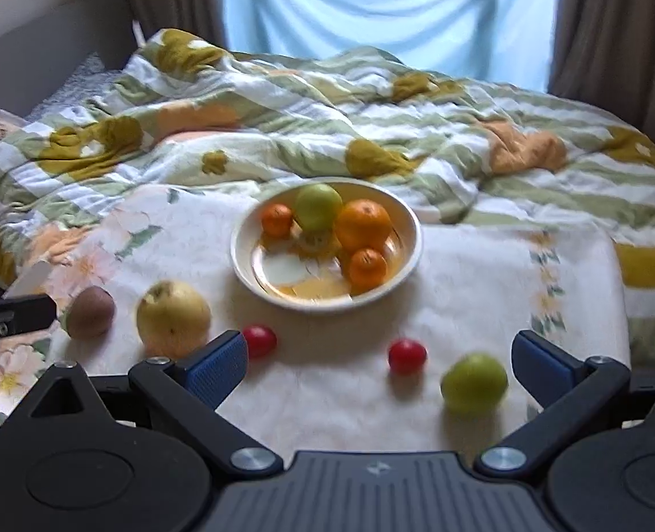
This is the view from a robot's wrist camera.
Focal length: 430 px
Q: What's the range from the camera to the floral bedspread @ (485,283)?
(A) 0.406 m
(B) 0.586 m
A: (A) 0.406 m
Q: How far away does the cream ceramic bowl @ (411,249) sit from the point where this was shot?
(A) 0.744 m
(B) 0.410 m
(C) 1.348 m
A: (B) 0.410 m
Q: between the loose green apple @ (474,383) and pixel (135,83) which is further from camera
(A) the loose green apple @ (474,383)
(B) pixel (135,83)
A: (B) pixel (135,83)
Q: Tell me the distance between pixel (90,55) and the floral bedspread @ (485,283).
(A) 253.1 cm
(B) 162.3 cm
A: (B) 162.3 cm
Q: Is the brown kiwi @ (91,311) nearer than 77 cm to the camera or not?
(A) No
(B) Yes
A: (B) Yes
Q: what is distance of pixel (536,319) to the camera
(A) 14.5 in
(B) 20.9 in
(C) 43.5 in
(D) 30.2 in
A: (A) 14.5 in
